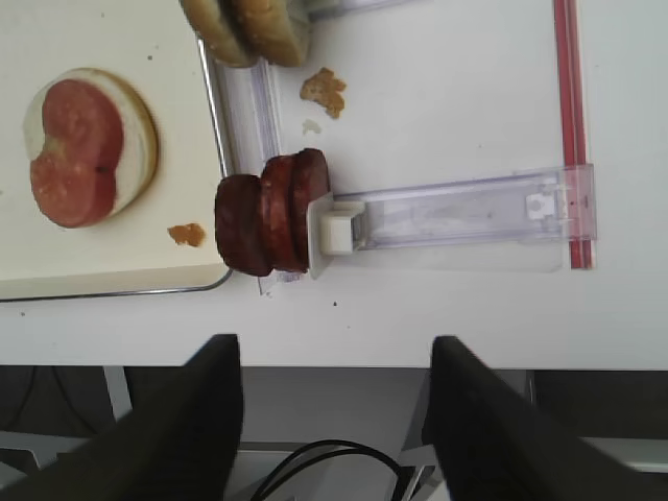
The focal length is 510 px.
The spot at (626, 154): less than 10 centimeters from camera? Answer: no
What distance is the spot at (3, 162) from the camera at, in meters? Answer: 0.358 meters
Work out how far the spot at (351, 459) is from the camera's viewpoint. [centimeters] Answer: 46.3 centimeters
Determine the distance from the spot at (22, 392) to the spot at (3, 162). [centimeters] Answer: 140.8 centimeters
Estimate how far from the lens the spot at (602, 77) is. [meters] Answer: 0.247 meters
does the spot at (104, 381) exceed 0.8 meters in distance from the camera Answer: yes
